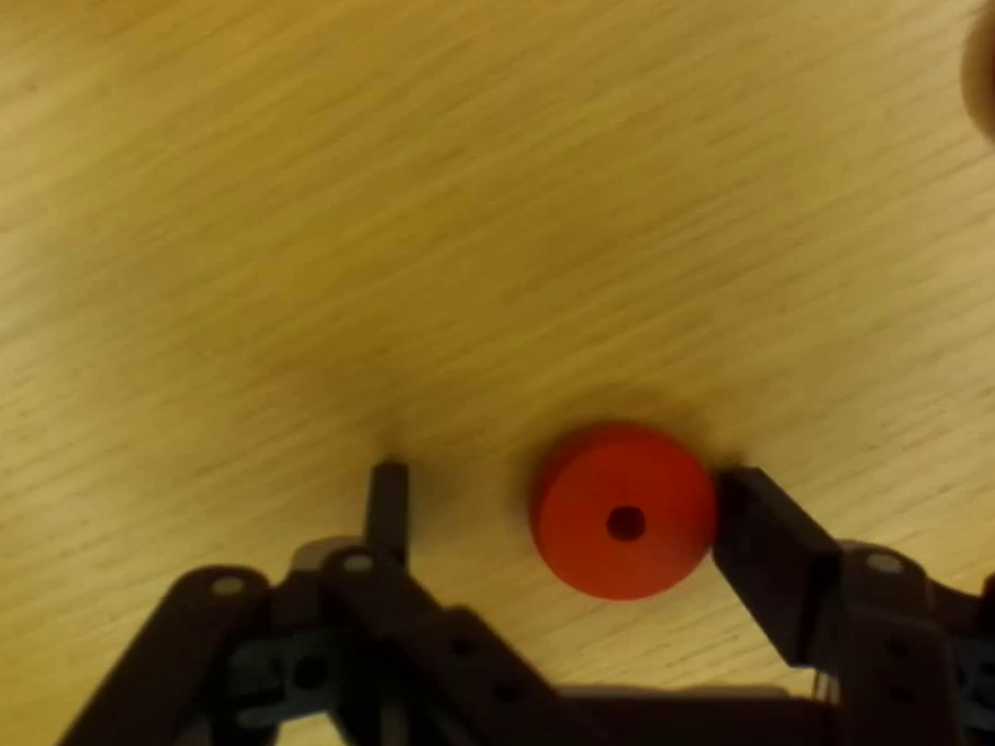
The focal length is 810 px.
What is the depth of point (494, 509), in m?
0.168
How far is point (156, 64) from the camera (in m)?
0.140
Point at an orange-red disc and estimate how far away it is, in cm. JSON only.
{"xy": [622, 483], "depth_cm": 15.5}
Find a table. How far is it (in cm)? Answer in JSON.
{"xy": [44, 273], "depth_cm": 15.1}
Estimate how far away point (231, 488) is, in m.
0.165
